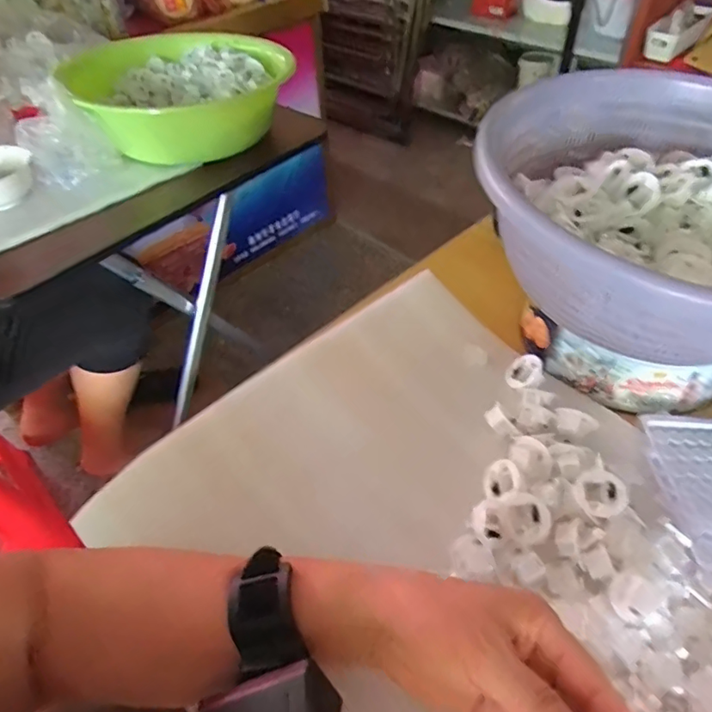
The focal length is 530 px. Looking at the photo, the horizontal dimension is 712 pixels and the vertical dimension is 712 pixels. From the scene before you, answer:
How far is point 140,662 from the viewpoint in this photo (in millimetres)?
307

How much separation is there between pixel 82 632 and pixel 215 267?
0.726m

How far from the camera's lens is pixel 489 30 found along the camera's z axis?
1.986 metres

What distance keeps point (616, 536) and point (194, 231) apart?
4.401 feet

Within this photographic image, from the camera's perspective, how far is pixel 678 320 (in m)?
0.338

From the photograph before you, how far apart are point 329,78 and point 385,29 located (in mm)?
290

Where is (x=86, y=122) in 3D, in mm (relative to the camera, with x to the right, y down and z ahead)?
(-360, -312, 714)

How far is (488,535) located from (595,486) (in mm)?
82

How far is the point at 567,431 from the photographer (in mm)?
407

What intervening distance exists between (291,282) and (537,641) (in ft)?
5.601

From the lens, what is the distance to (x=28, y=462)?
1.315 m

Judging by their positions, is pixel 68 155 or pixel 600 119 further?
pixel 68 155

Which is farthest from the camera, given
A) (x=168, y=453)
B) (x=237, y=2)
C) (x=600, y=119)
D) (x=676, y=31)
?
(x=676, y=31)

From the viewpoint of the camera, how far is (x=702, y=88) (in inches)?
17.32

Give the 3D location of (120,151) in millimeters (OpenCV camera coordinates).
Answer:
(-337, -292, 764)

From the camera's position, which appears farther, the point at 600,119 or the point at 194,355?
the point at 194,355

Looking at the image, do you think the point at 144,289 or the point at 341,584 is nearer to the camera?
the point at 341,584

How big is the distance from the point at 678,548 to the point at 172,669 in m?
0.324

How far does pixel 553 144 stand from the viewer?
461 mm

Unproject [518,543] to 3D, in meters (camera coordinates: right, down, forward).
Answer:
(0.109, 0.126, 0.358)

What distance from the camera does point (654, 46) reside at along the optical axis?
5.336 feet

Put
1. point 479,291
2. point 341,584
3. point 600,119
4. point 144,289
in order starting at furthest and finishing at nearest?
1. point 144,289
2. point 479,291
3. point 600,119
4. point 341,584

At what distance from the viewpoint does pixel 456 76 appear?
2.057 meters
